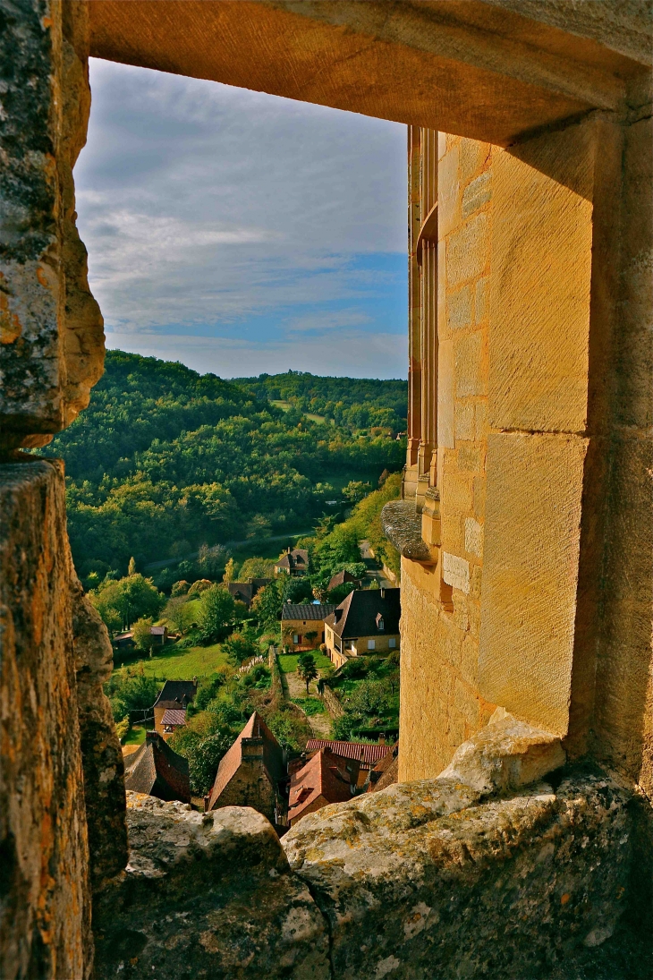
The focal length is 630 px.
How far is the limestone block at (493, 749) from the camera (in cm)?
177.7
